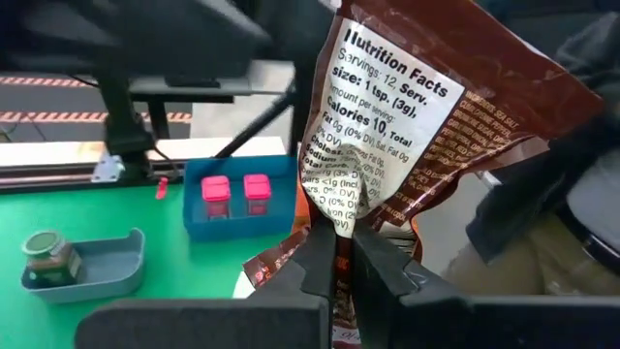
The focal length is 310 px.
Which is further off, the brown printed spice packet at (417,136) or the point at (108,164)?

the point at (108,164)

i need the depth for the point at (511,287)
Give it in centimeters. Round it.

66 centimeters

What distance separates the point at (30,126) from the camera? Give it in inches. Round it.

83 inches

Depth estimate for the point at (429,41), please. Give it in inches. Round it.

3 inches

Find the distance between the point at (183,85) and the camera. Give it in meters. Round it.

0.94 meters

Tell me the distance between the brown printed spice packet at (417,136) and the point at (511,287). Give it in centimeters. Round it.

73 centimeters

